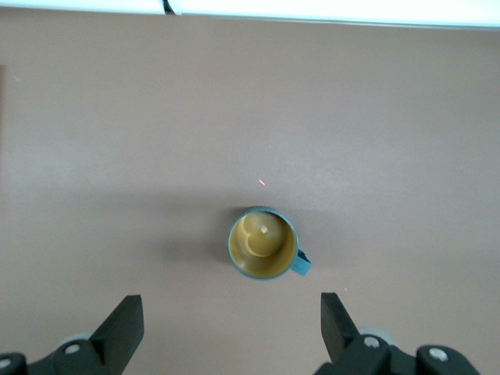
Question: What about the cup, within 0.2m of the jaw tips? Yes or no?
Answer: no

